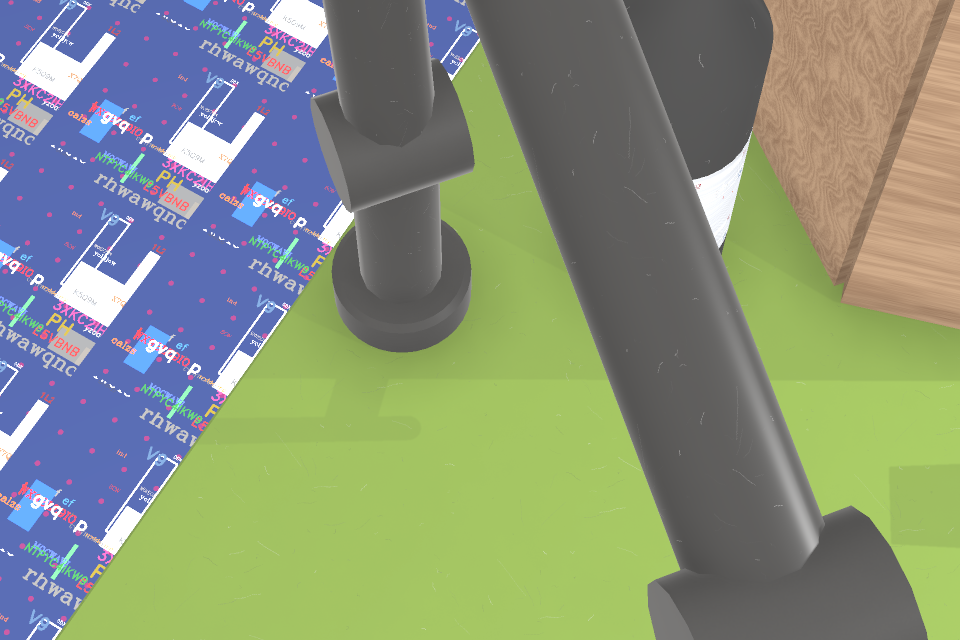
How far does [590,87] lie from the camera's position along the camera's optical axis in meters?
0.627

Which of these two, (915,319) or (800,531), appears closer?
(800,531)

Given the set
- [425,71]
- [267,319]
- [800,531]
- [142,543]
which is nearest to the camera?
[800,531]

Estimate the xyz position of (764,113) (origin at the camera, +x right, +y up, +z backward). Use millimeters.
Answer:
(173, 126, -1234)

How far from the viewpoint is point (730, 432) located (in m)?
0.617

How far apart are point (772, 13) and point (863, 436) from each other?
250 millimetres

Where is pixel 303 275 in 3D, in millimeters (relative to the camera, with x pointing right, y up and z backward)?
(-166, 42, -1907)

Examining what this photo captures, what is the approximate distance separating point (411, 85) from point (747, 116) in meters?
0.181

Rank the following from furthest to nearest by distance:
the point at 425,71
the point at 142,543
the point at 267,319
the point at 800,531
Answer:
the point at 267,319, the point at 142,543, the point at 425,71, the point at 800,531

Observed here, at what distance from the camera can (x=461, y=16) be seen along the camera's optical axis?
2.031 metres

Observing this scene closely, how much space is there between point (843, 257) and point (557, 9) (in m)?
0.593

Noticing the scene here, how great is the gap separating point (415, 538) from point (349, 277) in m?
0.157

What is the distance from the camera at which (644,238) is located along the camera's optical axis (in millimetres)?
622

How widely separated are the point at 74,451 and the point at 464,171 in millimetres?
882

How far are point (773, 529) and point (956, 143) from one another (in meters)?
0.468

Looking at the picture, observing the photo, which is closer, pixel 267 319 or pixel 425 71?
pixel 425 71

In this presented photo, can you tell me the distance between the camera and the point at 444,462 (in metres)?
1.171

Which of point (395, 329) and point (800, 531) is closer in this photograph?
point (800, 531)

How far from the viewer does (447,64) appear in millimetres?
2007

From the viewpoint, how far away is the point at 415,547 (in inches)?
45.25

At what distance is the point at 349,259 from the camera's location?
46.76 inches

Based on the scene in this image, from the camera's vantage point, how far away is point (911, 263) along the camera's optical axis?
115.0cm

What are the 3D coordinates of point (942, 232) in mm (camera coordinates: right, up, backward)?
(253, 48, -1111)
